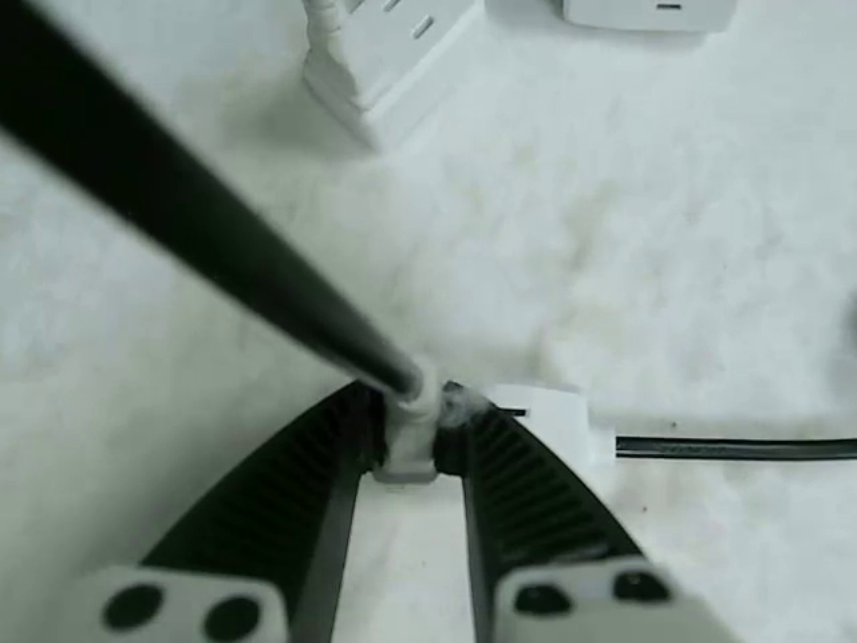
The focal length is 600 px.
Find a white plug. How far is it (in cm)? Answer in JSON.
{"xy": [384, 59], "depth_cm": 15.8}
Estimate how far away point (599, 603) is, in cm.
7.3
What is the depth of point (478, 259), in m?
0.174
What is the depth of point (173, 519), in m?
0.161
